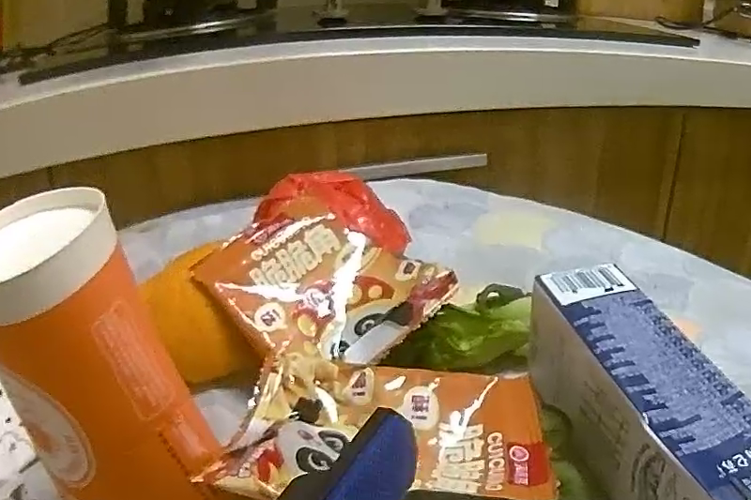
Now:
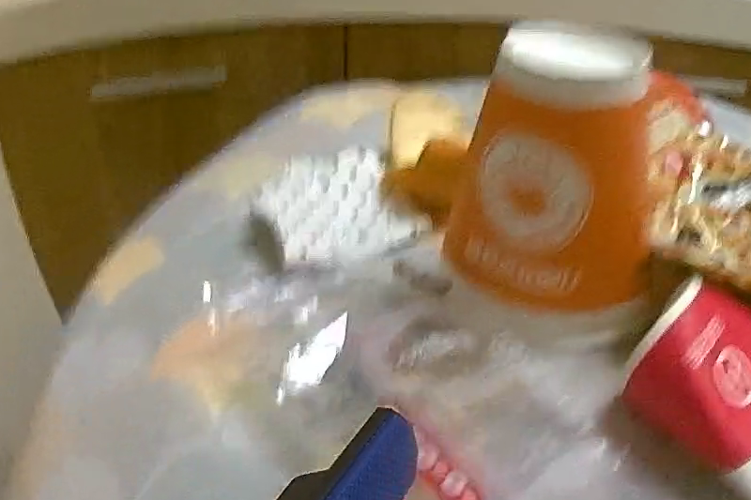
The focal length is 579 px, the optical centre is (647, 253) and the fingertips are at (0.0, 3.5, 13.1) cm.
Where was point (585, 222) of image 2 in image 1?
[94, 456]
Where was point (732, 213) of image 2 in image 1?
[361, 368]
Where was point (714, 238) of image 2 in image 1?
[334, 410]
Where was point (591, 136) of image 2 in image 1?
[42, 348]
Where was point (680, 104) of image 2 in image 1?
[335, 216]
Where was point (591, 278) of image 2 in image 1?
out of view
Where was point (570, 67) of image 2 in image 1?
out of view
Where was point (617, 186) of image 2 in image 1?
[103, 401]
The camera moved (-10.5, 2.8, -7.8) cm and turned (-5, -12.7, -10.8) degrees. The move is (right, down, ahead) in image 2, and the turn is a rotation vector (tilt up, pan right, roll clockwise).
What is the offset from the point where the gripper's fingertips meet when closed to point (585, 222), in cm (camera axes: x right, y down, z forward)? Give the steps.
In image 1: (94, 456)
Lens distortion: too large to triangulate
Depth by eye ≈ 20.3 cm
Right of the camera = (x − centre x) × depth ÷ focal length = (585 − 647) × 20.3 ÷ 579 = -2.2 cm
Down from the camera = (y − centre y) × depth ÷ focal length = (222 − 253) × 20.3 ÷ 579 = -1.1 cm
From the fingertips = (right, down, depth) − fingertips = (-2.2, -1.1, 20.3) − (0.0, 3.5, 13.1) = (-2.2, -4.6, 7.2) cm
Would closing now pinch that exact spot? no
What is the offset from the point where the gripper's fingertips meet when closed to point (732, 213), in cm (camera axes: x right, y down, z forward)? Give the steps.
In image 1: (361, 368)
Lens distortion: too large to triangulate
Depth by eye ≈ 28.7 cm
Right of the camera = (x − centre x) × depth ÷ focal length = (732 − 647) × 28.7 ÷ 579 = 4.2 cm
Down from the camera = (y − centre y) × depth ÷ focal length = (213 − 253) × 28.7 ÷ 579 = -2.0 cm
From the fingertips = (right, down, depth) − fingertips = (4.2, -2.0, 28.7) − (0.0, 3.5, 13.1) = (4.2, -5.5, 15.6) cm
Would closing now pinch that exact spot? no
